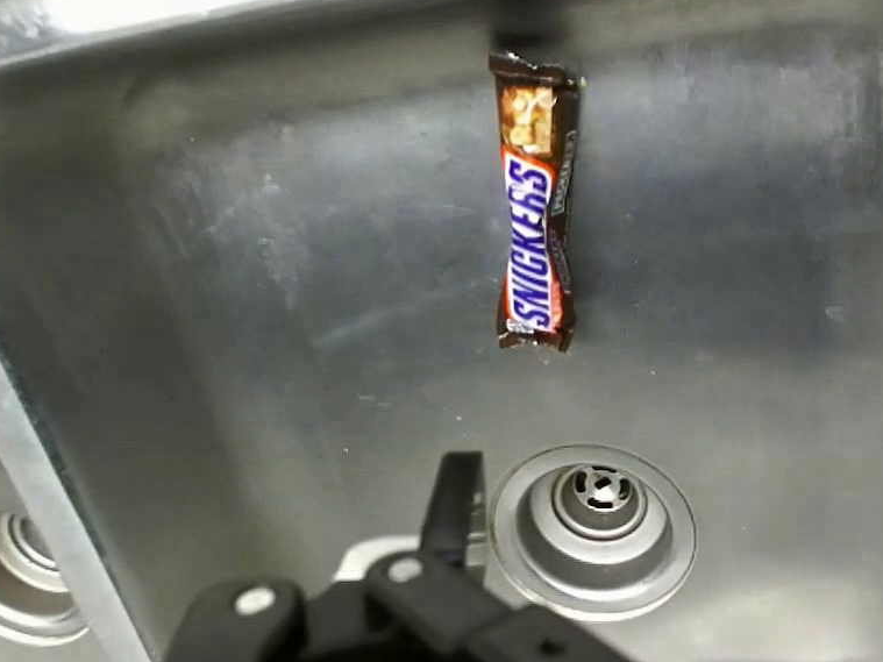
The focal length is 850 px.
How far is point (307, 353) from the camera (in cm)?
42.1
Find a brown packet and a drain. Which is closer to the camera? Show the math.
Brown packet: pixel (535, 208), depth: about 36.2 cm
Drain: pixel (593, 534), depth: about 46.6 cm
Depths: 36.2 < 46.6
Closer: brown packet
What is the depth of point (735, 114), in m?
0.35
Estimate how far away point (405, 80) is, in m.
0.36
